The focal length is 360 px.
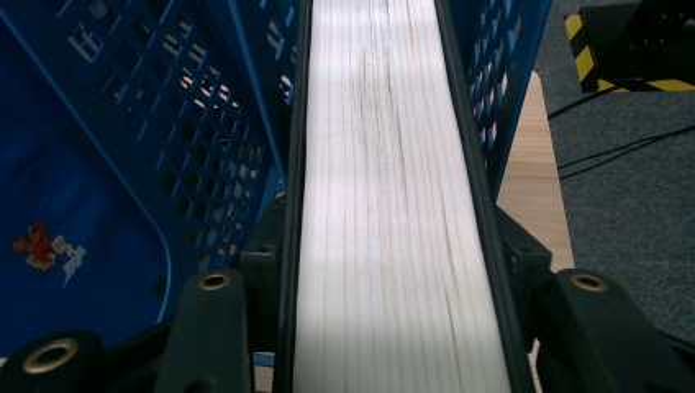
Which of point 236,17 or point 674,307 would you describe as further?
point 674,307

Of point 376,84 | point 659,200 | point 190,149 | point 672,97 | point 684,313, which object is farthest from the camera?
point 672,97

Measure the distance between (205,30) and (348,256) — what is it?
0.685 ft

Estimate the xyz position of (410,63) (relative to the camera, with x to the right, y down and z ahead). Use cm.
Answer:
(1.7, -3.4, 9.2)

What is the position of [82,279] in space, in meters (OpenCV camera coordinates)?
(-0.138, 0.044, 0.185)

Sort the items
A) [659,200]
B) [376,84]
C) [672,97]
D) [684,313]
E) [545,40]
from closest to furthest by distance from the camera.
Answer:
[376,84] → [684,313] → [659,200] → [672,97] → [545,40]

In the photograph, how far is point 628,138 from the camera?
0.951 meters

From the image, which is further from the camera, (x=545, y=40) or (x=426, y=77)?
(x=545, y=40)

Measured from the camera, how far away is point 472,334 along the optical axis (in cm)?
6.3

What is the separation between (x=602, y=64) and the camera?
103.5 cm

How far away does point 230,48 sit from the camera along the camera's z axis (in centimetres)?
24.3

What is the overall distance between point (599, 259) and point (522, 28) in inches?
36.49

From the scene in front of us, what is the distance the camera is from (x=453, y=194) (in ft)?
0.248

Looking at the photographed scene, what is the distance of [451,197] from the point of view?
0.075 m

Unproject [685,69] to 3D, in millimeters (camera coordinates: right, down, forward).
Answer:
(952, -355, 994)

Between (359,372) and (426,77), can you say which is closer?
(359,372)

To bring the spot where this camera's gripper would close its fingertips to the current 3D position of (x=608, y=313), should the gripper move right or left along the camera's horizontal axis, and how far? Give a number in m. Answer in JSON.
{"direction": "right", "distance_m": 0.035}

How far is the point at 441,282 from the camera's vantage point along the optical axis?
6.8cm

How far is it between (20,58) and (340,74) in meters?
0.142

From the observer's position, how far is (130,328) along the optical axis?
219 millimetres

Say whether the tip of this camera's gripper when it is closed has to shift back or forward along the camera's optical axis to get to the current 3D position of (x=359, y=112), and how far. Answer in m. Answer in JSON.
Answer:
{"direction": "back", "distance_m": 0.026}

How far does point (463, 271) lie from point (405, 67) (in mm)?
53

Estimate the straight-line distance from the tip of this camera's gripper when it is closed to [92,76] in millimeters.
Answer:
132

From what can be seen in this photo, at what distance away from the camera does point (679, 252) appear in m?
0.812

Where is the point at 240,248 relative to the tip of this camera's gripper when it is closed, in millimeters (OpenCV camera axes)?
(-94, 35, 172)

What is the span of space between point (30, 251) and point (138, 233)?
0.061 m
